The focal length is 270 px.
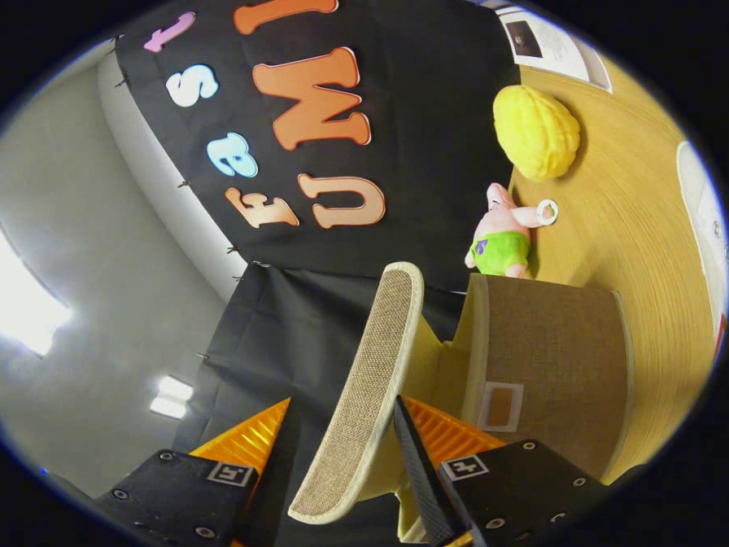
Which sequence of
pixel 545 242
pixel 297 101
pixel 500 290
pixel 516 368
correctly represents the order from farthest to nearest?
1. pixel 297 101
2. pixel 545 242
3. pixel 500 290
4. pixel 516 368

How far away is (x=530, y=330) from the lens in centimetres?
17.2

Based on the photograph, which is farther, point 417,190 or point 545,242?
point 417,190

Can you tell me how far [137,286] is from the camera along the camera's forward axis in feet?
4.321

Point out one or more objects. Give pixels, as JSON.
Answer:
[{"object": "small white ring", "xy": [546, 212]}]

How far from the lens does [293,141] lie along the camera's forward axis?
2.374 feet

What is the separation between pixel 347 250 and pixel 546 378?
3.393ft

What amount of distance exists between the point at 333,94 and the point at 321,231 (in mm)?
643

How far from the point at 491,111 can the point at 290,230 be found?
3.109 ft

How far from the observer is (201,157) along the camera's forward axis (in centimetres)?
84.9

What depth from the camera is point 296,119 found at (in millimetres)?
645

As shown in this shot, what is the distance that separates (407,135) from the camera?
2.078ft

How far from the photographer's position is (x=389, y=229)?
97.5 cm

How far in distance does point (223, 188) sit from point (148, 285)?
1094 mm

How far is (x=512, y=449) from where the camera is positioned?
6.2 centimetres

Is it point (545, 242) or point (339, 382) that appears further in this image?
point (339, 382)

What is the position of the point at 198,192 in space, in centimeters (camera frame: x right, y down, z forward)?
(-78.5, -46.4, 105.5)

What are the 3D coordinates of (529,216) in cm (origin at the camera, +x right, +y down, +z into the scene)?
(30.0, -12.0, 40.8)
